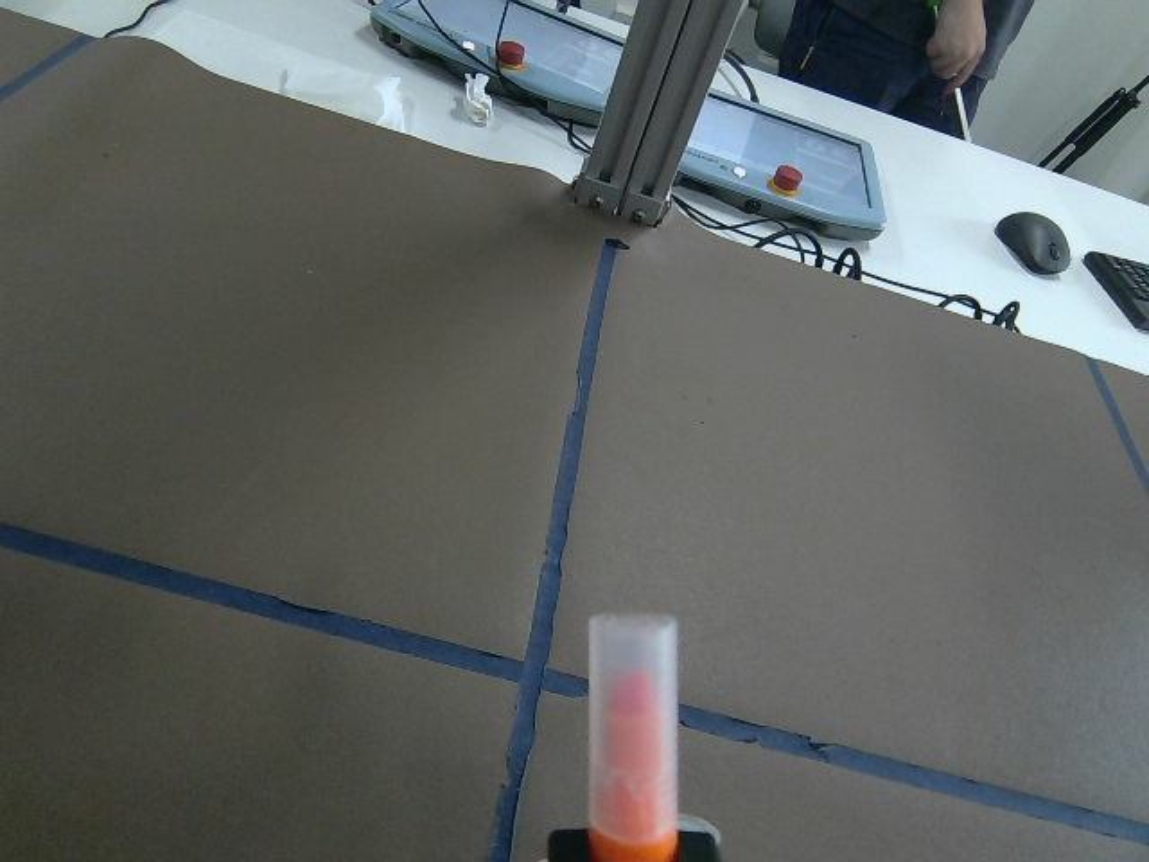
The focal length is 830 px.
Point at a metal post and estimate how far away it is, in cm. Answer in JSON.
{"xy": [636, 108], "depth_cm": 55.3}
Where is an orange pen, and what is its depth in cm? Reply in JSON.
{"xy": [632, 746], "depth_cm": 15.6}
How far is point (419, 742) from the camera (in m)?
0.318
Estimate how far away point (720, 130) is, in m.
0.960
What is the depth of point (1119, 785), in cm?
39.3
